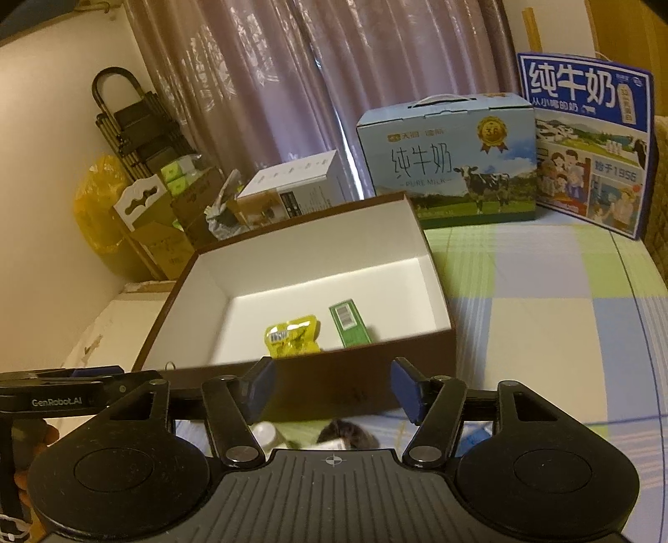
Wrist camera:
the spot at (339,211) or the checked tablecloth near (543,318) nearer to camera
The checked tablecloth near (543,318).

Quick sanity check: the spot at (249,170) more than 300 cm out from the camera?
No.

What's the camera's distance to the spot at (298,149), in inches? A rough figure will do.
60 in.

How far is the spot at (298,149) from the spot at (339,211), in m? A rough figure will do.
1.26 m.

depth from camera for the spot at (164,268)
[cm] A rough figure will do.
127 cm.

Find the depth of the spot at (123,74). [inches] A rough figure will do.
49 in.

